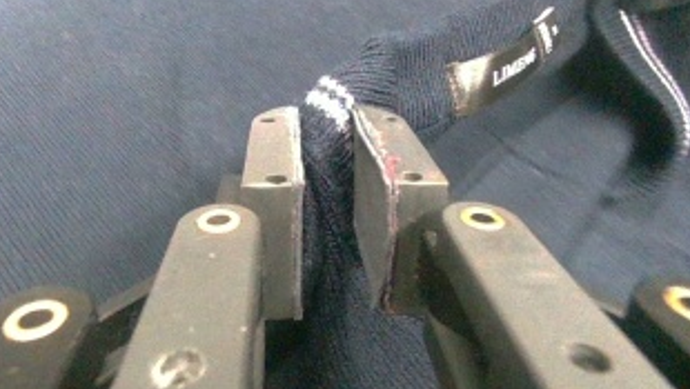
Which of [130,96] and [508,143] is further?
[508,143]

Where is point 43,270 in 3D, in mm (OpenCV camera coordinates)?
(-81, 20, 123)

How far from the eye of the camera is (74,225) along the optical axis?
13.2cm

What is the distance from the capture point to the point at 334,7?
8.51 inches

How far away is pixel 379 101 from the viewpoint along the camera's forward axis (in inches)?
4.88

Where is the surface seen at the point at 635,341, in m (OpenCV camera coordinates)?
(0.038, 0.019, 0.068)

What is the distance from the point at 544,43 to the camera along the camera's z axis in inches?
6.97

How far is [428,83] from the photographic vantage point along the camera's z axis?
0.142 meters

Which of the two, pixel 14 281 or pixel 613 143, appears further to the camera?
pixel 613 143

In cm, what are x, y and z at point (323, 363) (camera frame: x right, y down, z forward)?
(-0.6, 4.2, 12.2)

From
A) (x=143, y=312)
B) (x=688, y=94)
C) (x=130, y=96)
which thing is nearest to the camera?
(x=143, y=312)

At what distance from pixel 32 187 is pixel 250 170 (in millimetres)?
86

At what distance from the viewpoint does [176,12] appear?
185 millimetres

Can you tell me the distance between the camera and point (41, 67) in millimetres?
154

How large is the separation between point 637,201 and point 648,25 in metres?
0.074

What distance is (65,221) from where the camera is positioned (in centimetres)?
13.1

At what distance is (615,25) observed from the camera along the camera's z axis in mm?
203

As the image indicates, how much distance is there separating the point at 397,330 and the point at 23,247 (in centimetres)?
10.3

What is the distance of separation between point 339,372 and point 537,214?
0.330 feet

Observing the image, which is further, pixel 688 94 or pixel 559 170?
pixel 688 94

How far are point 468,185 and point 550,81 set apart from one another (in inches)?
3.18

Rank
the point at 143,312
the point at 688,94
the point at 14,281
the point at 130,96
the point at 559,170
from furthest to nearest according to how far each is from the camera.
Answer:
the point at 688,94, the point at 559,170, the point at 130,96, the point at 14,281, the point at 143,312

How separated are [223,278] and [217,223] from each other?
17 millimetres
